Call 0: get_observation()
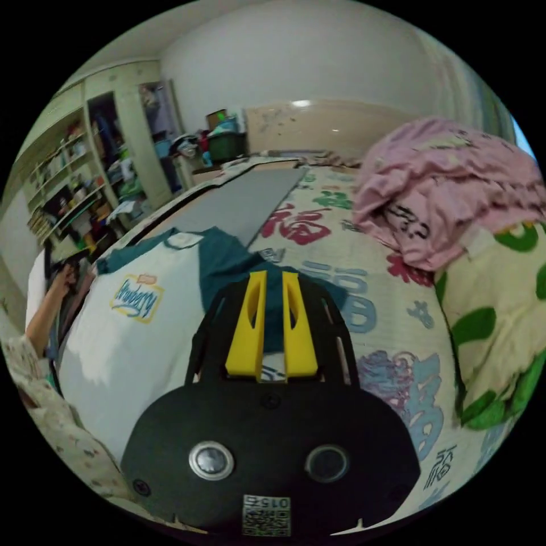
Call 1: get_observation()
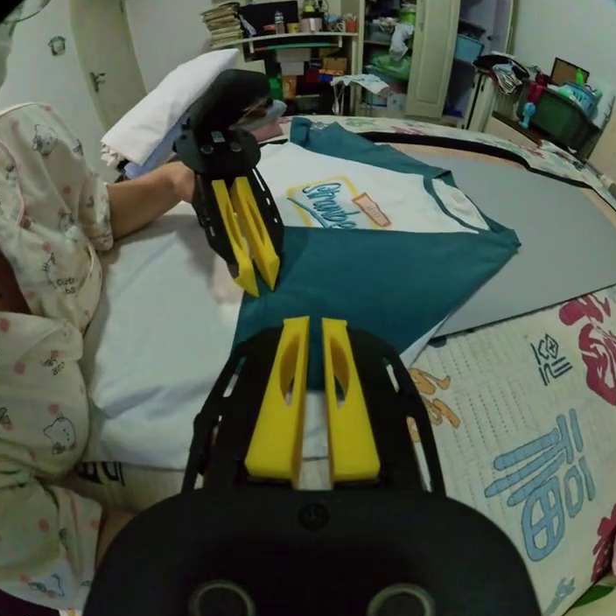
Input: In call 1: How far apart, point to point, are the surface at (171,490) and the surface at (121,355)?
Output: 0.27 m
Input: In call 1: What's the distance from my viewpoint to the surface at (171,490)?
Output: 0.31 m
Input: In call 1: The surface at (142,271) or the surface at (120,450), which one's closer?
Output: the surface at (120,450)
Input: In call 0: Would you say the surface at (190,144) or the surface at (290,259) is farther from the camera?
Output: the surface at (190,144)
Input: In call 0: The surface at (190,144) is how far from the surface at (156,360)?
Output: 4.07 m
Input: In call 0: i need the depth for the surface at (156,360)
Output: 0.35 m
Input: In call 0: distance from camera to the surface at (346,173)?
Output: 1.40 m
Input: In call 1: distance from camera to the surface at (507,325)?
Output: 0.41 m
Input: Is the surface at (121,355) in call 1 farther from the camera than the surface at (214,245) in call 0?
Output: no
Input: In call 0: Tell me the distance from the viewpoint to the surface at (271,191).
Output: 1.09 m
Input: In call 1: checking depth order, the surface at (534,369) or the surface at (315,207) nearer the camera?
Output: the surface at (534,369)
